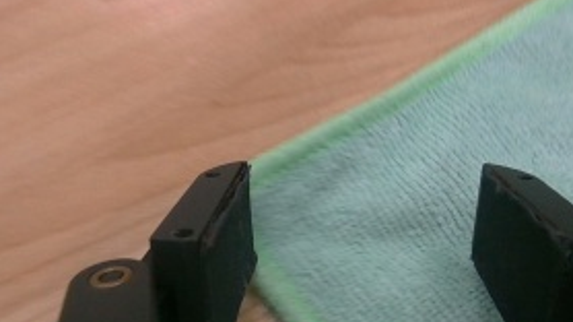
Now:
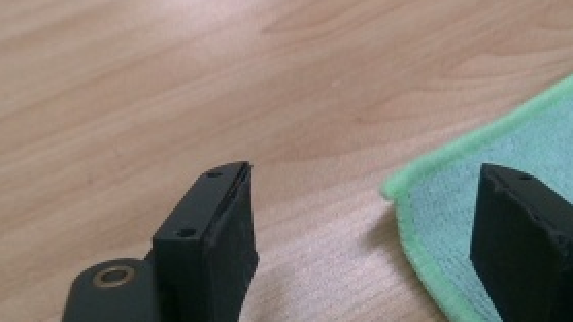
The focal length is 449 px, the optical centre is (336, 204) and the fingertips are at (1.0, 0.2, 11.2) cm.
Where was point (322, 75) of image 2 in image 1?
[172, 50]
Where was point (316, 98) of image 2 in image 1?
[164, 78]
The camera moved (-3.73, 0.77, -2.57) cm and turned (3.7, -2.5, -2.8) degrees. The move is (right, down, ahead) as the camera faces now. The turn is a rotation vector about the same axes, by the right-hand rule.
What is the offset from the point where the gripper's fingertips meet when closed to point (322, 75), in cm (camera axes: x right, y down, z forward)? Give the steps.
In image 1: (172, 50)
Lens distortion: small
Without the rotation = (172, 50) rotated by (-3.7, 2.5, 2.8) degrees = (204, 77)
Disparity in x = 204 − 322 = -118 px
Pixels from centre = 204 − 336 = -132 px
Depth = (focal length × move right − pixels from centre × move ahead) / disparity = (449 × (-3.73) − (-132) × (-2.57)) / (-118) = (-1674.77 − 339.24) / (-118) = -2014.01 / (-118) = 17.1 cm
Right of the camera = (x − centre x) × depth / focal length = (322 − 336) × 17.1 / 449 = -0.5 cm
Down from the camera = (y − centre y) × depth / focal length = (75 − 204) × 17.1 / 449 = -4.9 cm
Offset = (right, down, depth) − fingertips = (-0.5, -4.9, 17.1) − (1.0, 0.2, 11.2) = (-1.5, -5.1, 5.9) cm
Between the fingers? no
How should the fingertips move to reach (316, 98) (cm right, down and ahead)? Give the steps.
In image 1: (164, 78)
Lens distortion: small
Without the rotation = (164, 78) rotated by (-3.7, 2.5, 2.8) degrees = (194, 103)
Disparity in x = 194 − 316 = -122 px
Pixels from centre = 194 − 336 = -142 px
Depth = (focal length × move right − pixels from centre × move ahead) / disparity = (449 × (-3.73) − (-142) × (-2.57)) / (-122) = (-1674.77 − 364.94) / (-122) = -2039.71 / (-122) = 16.7 cm
Right of the camera = (x − centre x) × depth / focal length = (316 − 336) × 16.7 / 449 = -0.7 cm
Down from the camera = (y − centre y) × depth / focal length = (98 − 204) × 16.7 / 449 = -3.9 cm
Offset = (right, down, depth) − fingertips = (-0.7, -3.9, 16.7) − (1.0, 0.2, 11.2) = (-1.7, -4.1, 5.5) cm
Between the fingers? no
